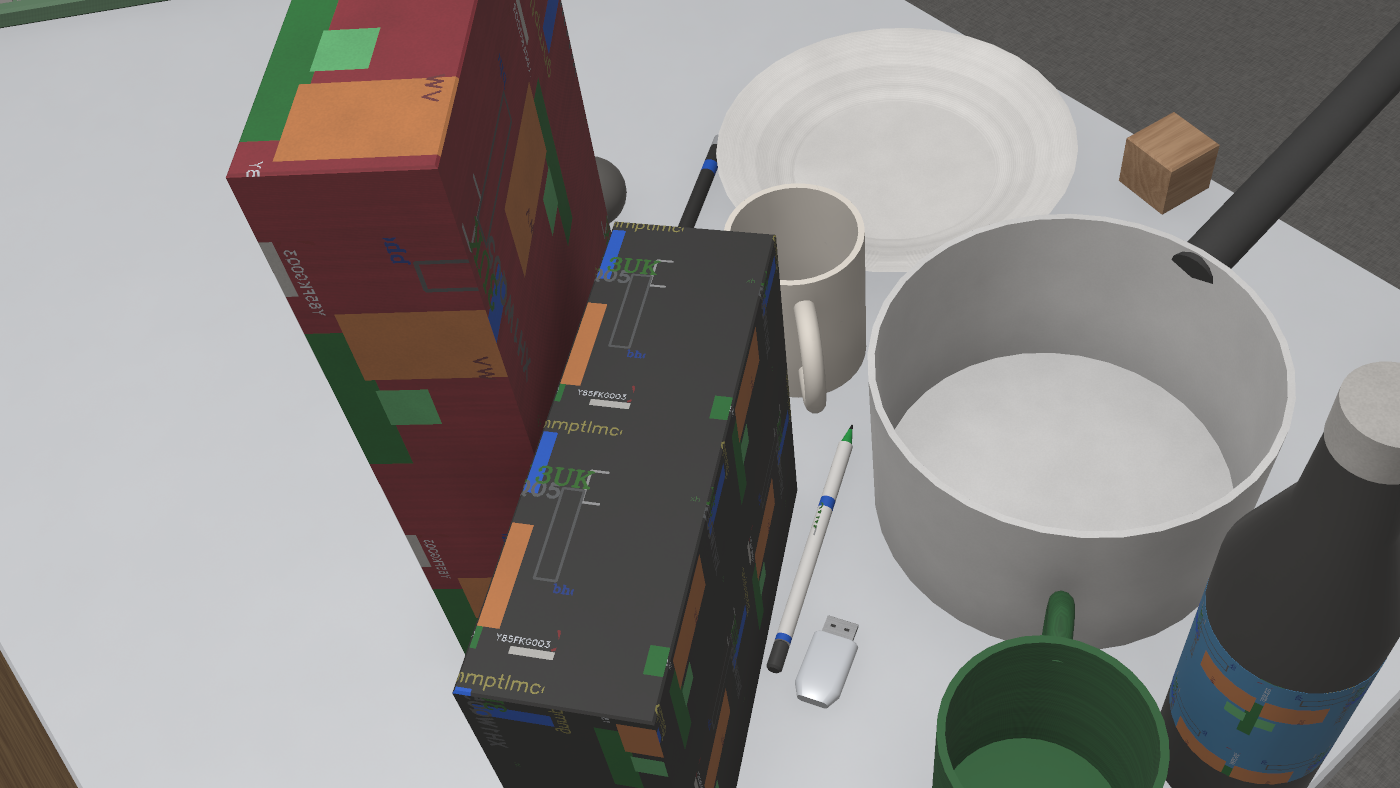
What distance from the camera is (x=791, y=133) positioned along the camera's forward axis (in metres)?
0.80

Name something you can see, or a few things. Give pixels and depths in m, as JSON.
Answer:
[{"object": "block", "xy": [1168, 162], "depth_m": 0.722}]

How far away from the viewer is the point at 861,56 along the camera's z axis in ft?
2.70

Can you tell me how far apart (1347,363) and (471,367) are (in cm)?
44.8

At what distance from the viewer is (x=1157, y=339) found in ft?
2.14

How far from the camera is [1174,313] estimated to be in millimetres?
633

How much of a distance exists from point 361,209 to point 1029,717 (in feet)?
1.09

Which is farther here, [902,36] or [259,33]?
[259,33]

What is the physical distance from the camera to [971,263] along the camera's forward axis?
634mm

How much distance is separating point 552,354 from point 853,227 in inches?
8.02

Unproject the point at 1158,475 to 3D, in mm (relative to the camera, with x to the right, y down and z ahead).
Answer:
(211, 37, 640)

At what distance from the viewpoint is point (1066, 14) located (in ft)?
6.18

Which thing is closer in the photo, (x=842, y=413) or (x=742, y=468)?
(x=742, y=468)

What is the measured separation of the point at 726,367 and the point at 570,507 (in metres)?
0.08

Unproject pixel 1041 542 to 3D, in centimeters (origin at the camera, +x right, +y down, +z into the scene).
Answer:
(13.0, 5.6, 52.9)

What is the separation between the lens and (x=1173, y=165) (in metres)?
0.72

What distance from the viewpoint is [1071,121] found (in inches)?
29.99
